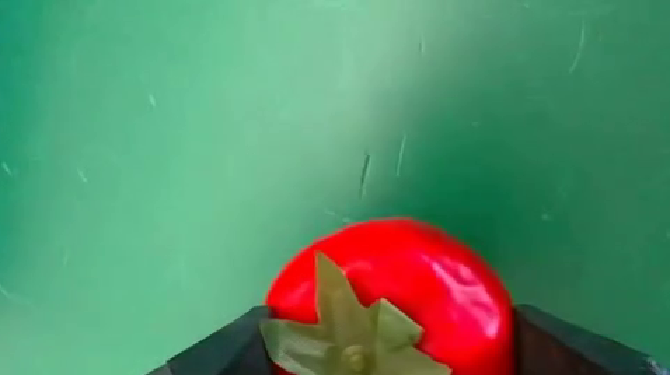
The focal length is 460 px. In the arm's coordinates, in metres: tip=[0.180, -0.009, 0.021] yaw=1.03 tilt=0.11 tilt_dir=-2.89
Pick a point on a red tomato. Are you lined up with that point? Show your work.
Red tomato: pixel (387, 347)
Where the gripper would land: (391, 334)
Gap right in the picture ≈ -0.001 m
Gap up in the picture ≈ 0.006 m, after correcting for the viewing angle (in raw pixels, the point is below the landing spot)
Picture right, in the arm's axes = (cos(yaw), sin(yaw)) = (cos(1.03), sin(1.03)) = (0.515, 0.857)
Picture up, in the arm's axes = (-sin(yaw), cos(yaw)) = (-0.857, 0.515)
Move = gap right · picture right + gap up · picture up = -0.001 · (0.515, 0.857) + 0.006 · (-0.857, 0.515) = (-0.006, 0.002) m
New position = tip + move = (0.180, -0.009) + (-0.006, 0.002) = (0.174, -0.007) m
Distance to move = √((-0.006)² + 0.002²) = 0.006 m
Lined up (within 0.02 m)? 0.006 < 0.02, so yes
